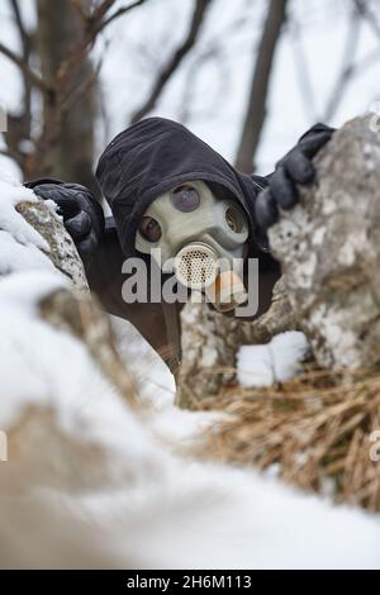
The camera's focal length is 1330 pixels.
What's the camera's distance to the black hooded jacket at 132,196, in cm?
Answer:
226.9cm.
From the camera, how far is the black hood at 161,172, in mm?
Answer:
2249mm.
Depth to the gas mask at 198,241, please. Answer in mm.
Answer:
2203mm.
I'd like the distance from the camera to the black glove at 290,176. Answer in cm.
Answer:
178.9cm.
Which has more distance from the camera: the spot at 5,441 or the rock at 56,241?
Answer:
The rock at 56,241.
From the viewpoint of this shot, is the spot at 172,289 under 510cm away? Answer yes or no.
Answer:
Yes.
